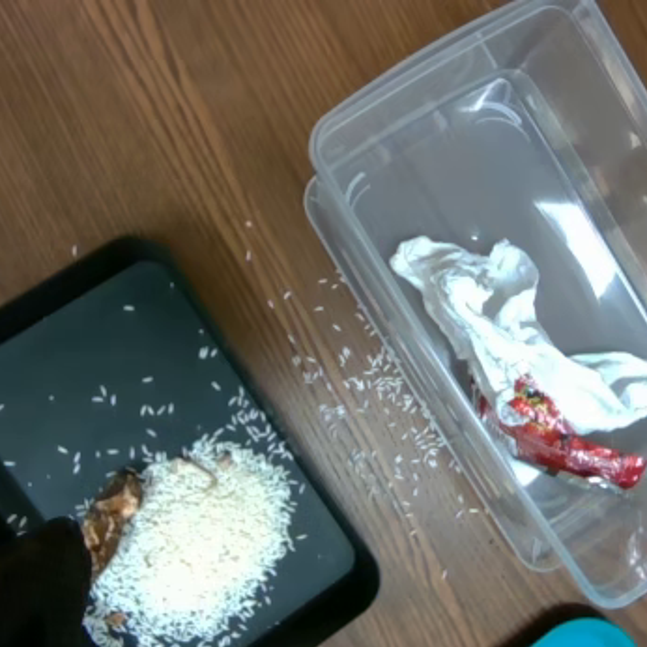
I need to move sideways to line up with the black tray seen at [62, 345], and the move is 20.0 cm to the left.
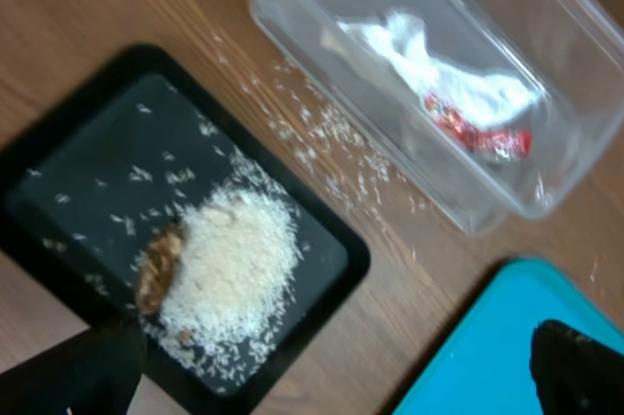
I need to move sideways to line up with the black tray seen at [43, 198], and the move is 24.2 cm to the left.
